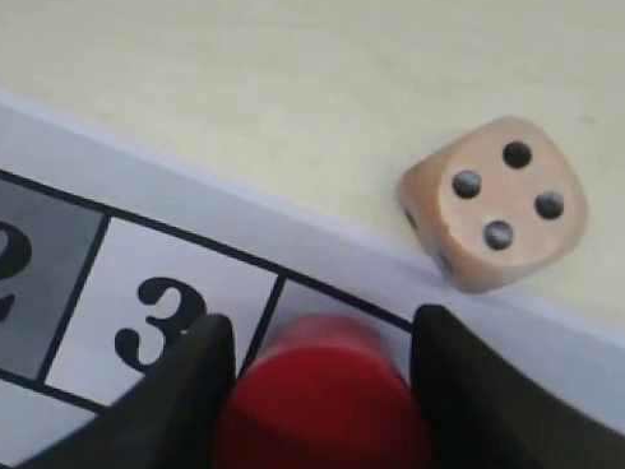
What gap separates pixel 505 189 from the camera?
0.400 ft

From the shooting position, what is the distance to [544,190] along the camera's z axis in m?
0.122

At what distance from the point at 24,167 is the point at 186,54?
0.049 meters

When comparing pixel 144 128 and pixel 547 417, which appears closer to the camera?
pixel 547 417

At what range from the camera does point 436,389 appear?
0.101 m

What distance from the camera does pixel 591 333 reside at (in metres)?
0.149

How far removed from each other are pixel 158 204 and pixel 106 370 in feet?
0.138

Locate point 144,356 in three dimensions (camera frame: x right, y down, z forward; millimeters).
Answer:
(-41, 29, 153)

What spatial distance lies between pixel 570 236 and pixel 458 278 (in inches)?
0.89

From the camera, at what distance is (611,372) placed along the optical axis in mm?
148

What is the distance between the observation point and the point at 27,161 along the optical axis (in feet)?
0.508

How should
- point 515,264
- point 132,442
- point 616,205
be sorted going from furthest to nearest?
point 616,205 > point 515,264 > point 132,442

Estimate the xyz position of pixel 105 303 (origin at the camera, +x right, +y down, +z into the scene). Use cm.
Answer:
(-5.1, 1.7, 15.3)

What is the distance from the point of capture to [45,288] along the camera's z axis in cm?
15.4

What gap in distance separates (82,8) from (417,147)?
0.091m

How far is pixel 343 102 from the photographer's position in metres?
0.153

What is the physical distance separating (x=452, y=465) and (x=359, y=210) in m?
0.069

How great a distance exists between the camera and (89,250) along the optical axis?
0.154m

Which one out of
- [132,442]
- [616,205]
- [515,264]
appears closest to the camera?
[132,442]

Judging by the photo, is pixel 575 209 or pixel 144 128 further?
pixel 144 128

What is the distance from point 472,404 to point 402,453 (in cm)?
1.6

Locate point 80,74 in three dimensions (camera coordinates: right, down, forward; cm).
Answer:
(-5.8, -4.0, 15.5)

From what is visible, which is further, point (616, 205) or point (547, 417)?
point (616, 205)
